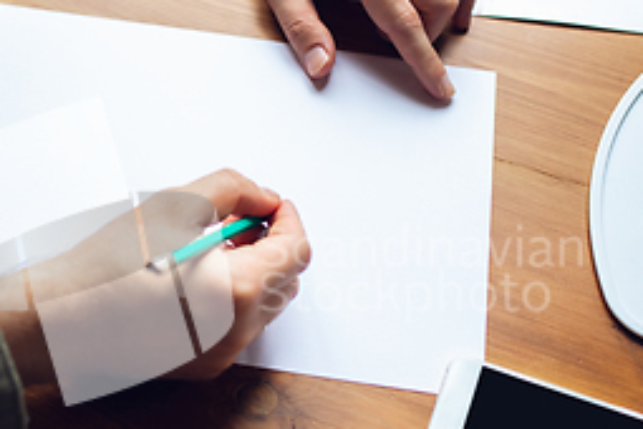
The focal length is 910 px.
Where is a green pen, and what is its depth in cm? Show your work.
Position in the image: (208, 240)
Edge pixels: (150, 266), (266, 218)
Apparent size = sqrt((266 - 150)^2 + (266 - 218)^2) = 126 px
Real size: about 6.1 cm
Distance = focal length * real size / apparent size = 910 * 6.1 / 126 = 44.1 cm
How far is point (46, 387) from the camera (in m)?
0.438
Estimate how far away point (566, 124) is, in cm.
52.3
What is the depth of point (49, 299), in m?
0.432
